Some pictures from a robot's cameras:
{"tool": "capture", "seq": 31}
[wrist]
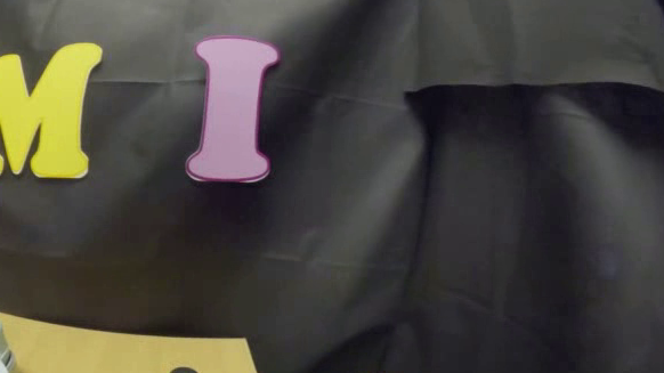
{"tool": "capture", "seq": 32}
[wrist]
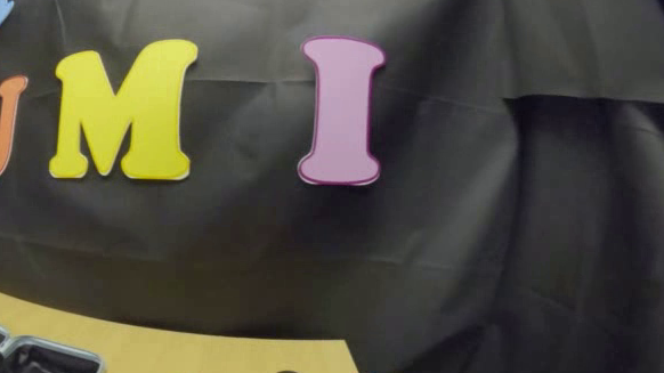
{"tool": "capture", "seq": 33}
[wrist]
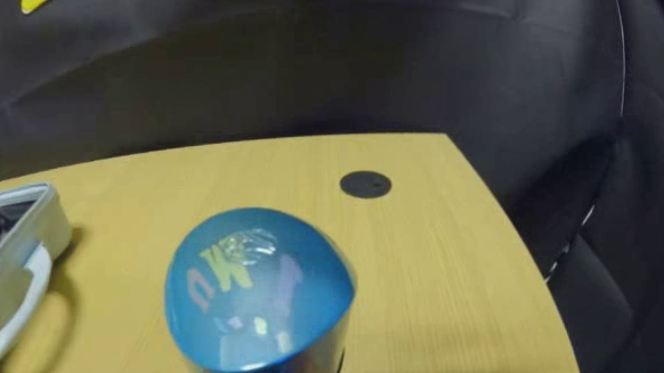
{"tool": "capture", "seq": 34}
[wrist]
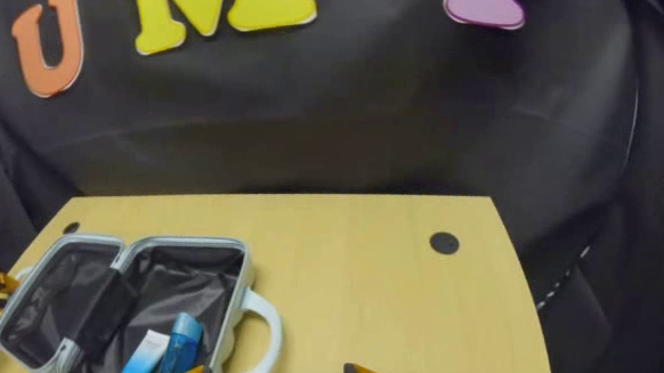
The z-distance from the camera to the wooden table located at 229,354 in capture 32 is 65 centimeters.
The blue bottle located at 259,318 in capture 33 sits 6 centimeters from the camera.
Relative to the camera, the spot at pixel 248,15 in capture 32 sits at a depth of 65 centimeters.
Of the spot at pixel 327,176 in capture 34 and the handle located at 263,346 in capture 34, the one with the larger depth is the spot at pixel 327,176 in capture 34.
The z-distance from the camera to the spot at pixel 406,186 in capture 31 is 81 centimeters.
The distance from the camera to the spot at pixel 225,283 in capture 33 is 6 centimeters.
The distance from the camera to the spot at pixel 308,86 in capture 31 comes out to 73 centimeters.
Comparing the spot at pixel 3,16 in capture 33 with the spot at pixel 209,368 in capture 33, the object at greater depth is the spot at pixel 3,16 in capture 33.
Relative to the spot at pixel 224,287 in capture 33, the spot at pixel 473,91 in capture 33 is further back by 48 centimeters.
